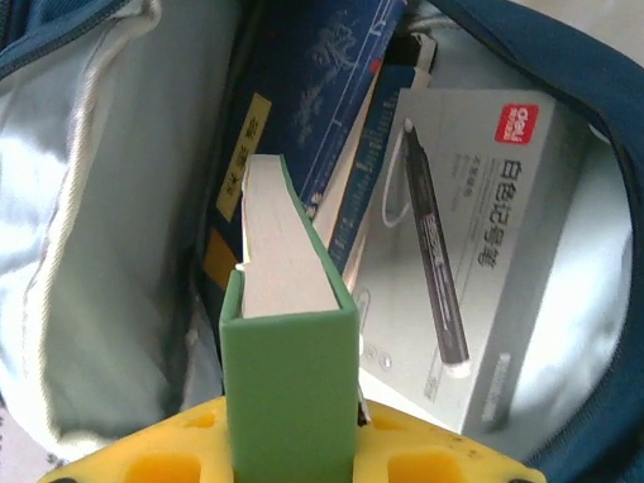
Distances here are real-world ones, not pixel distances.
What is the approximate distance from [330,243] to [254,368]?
227 millimetres

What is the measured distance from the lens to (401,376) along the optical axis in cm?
24.1

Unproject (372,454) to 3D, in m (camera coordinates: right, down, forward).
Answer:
(0.007, 0.030, 0.071)

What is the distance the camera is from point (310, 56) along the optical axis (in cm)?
30.4

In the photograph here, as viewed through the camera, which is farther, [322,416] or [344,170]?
[344,170]

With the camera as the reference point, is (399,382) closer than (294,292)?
No

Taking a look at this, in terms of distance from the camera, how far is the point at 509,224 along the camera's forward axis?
8.06 inches

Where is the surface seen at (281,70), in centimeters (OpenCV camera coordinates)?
(-2.7, -11.4, 33.0)

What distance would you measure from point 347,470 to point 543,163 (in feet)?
0.537

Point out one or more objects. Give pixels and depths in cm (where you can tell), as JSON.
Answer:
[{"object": "yellow label", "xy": [244, 156]}, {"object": "white pen box", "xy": [507, 234], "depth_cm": 20.5}]

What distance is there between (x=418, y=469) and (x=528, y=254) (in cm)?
16.0

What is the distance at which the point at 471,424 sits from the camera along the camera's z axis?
217 mm

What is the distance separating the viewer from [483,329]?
0.210 m

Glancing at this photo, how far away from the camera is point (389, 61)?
0.932 feet

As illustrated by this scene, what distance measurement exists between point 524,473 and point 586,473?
0.503 ft

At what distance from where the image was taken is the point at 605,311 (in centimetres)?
22.3

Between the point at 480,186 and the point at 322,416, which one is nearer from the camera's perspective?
the point at 322,416

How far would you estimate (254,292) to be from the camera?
2.96 inches
